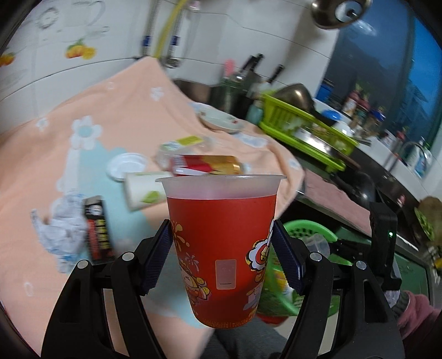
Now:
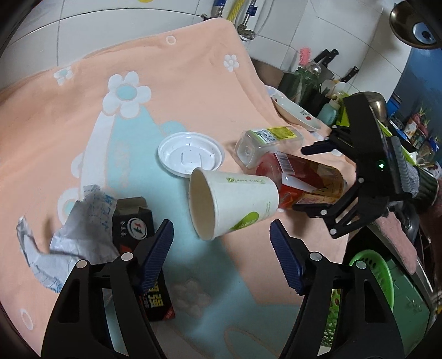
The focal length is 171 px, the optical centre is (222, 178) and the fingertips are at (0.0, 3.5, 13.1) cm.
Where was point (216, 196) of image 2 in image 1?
[130, 184]
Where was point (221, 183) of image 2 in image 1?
[134, 177]
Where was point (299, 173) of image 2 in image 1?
[192, 165]
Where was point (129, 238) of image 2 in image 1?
[91, 215]
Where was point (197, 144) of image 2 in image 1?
[132, 160]
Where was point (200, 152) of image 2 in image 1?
[134, 165]
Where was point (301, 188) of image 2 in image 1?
[191, 174]
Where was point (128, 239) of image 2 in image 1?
[90, 216]
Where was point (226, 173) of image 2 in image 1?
[143, 173]
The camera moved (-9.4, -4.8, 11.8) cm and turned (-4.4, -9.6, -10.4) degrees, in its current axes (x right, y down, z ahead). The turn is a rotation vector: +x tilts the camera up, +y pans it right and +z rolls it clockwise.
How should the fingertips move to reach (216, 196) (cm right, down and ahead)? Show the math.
In image 1: (130, 184)
Lens distortion: too large to triangulate
Estimated depth: about 13.9 cm
Right of the camera = (x - centre x) * depth / focal length = (216 - 222) * 13.9 / 171 = -0.5 cm
Down from the camera = (y - centre y) * depth / focal length = (196 - 178) * 13.9 / 171 = 1.5 cm
Offset = (right, down, depth) - fingertips = (-0.5, 1.5, 13.9) - (0.0, 3.5, 13.1) = (-0.5, -2.0, 0.8) cm
If I closed now, would that point be between the fingertips? maybe
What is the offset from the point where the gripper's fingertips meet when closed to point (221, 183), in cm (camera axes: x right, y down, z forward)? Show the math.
In image 1: (134, 177)
Lens distortion: too large to triangulate
Estimated depth: about 15.1 cm
Right of the camera = (x - centre x) * depth / focal length = (221 - 222) * 15.1 / 171 = -0.1 cm
Down from the camera = (y - centre y) * depth / focal length = (183 - 178) * 15.1 / 171 = 0.4 cm
Offset = (right, down, depth) - fingertips = (-0.1, 0.4, 15.1) - (0.0, 3.5, 13.1) = (-0.1, -3.1, 2.0) cm
If I closed now, would that point be between the fingertips? no
